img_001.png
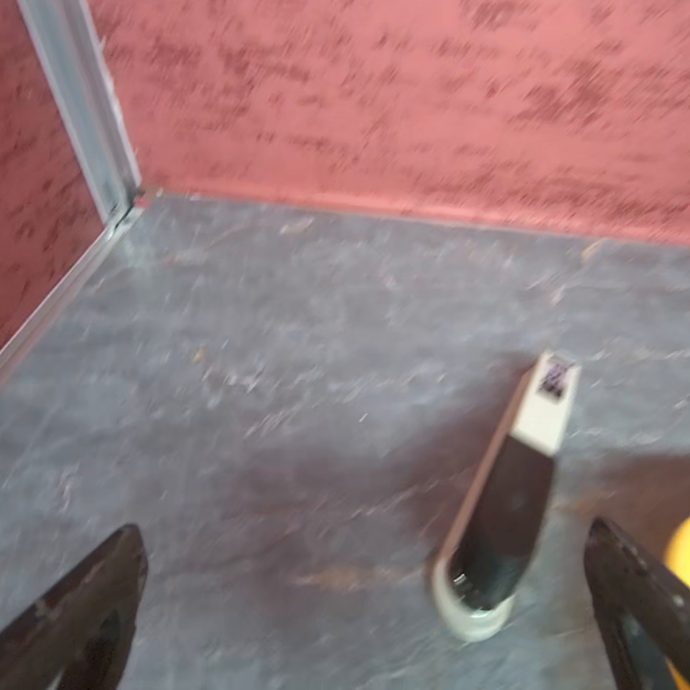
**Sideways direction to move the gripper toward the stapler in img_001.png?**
Right

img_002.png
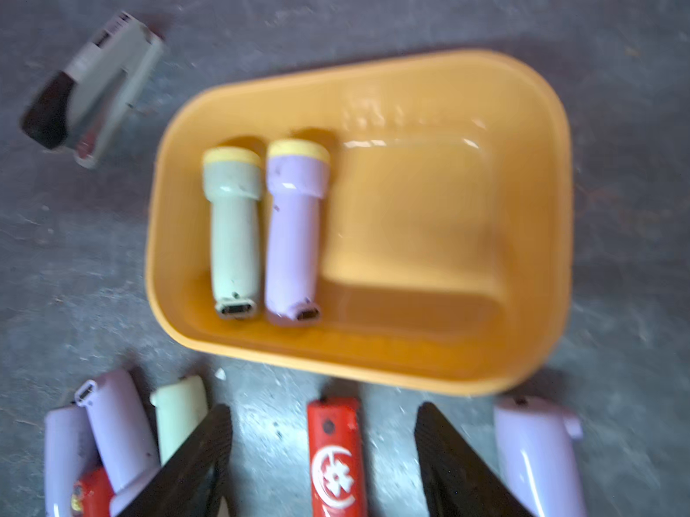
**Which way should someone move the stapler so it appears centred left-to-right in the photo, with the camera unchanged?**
Right

